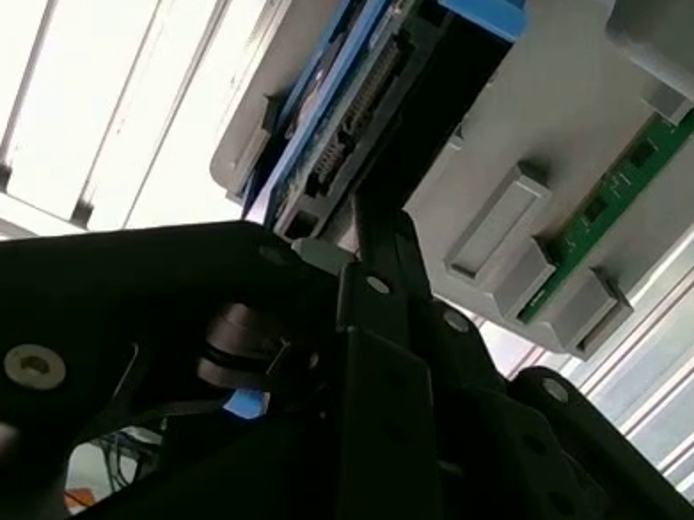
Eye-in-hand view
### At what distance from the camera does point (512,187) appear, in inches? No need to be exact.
12 in.

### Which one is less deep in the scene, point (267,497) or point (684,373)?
Point (267,497).

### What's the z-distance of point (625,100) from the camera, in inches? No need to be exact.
12 in.

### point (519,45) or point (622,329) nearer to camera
Point (519,45).

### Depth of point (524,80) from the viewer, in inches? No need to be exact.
12 in.

